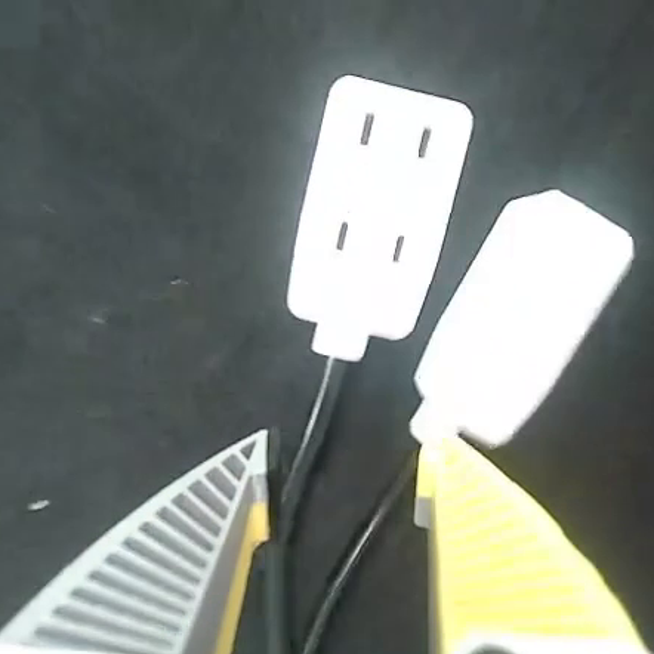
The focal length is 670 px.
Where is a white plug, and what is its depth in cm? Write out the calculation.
Pixel: (391, 144)
Edge pixels: (339, 358), (405, 90)
Size in the image = sqrt((405 - 339)^2 + (358 - 90)^2) = 276 px
Real size ≈ 6.0 cm
Distance = focal length * real size / size in the image = 670 * 6.0 / 276 = 14.6 cm
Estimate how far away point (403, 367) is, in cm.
15.9
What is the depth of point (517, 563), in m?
0.093
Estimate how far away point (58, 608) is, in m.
0.086
